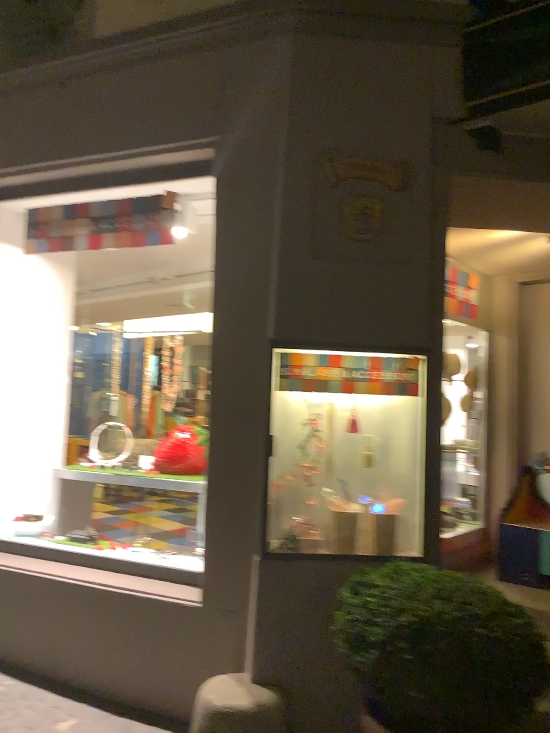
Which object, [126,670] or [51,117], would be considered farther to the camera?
[51,117]

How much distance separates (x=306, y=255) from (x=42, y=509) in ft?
8.75

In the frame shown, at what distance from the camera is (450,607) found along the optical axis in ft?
7.09

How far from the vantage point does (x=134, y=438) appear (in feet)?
14.0

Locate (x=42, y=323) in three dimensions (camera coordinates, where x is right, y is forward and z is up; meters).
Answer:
(-1.59, 4.20, 0.24)

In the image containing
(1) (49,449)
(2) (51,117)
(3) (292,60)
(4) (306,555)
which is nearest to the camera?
(4) (306,555)

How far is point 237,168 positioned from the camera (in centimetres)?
307

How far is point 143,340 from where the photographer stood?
4.16 metres

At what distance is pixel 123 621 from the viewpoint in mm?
3170

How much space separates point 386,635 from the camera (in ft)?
7.09

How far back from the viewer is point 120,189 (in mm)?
3586

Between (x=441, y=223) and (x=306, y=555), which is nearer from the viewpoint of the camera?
(x=306, y=555)

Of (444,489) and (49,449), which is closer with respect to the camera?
(444,489)

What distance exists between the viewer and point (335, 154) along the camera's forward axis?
9.47 ft

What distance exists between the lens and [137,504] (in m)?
4.02

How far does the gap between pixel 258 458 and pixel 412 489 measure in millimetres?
748

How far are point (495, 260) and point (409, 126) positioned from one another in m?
1.99

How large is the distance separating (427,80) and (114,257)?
212 cm

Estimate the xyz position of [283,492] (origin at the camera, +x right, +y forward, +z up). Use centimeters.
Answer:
(5, 286, -63)

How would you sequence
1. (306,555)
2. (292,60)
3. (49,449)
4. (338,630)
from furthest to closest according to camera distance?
(49,449) → (292,60) → (306,555) → (338,630)

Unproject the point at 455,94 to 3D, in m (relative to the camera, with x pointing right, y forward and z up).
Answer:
(0.89, 2.98, 1.29)

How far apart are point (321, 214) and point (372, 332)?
1.97 ft

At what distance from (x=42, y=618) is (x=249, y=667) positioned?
138 centimetres
